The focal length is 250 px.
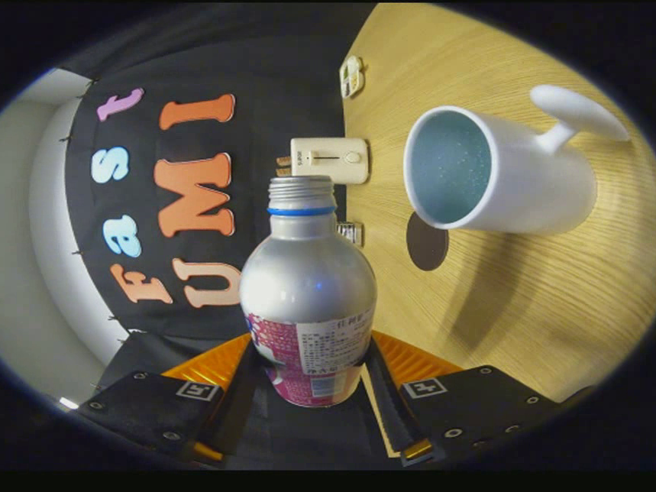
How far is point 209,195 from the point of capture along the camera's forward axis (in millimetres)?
834

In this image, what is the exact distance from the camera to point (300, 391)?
0.392 feet

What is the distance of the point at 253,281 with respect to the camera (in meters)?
0.101

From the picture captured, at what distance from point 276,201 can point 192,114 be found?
0.878 metres

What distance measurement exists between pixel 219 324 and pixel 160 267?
1.481 feet

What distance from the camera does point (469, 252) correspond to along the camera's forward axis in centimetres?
22.2

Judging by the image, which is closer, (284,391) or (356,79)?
(284,391)

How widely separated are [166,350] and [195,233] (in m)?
0.850

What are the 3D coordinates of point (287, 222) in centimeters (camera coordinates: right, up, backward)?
(-1.6, 1.1, -10.1)

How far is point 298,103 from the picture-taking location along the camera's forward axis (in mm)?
719

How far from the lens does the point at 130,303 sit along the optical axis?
100.8 cm

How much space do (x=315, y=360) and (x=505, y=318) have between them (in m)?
0.171

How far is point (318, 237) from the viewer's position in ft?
0.344

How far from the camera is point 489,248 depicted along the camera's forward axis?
0.632ft

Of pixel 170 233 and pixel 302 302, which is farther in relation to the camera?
pixel 170 233

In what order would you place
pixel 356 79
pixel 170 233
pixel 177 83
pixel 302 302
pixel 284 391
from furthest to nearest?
1. pixel 170 233
2. pixel 177 83
3. pixel 356 79
4. pixel 284 391
5. pixel 302 302

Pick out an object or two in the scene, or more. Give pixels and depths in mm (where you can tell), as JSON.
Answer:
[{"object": "wood-grain table", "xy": [542, 298]}, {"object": "white glazed mug", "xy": [511, 179], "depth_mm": 83}, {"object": "dark round coaster", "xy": [425, 243]}]

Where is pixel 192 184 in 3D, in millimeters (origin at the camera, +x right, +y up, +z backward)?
(-496, 264, -799)
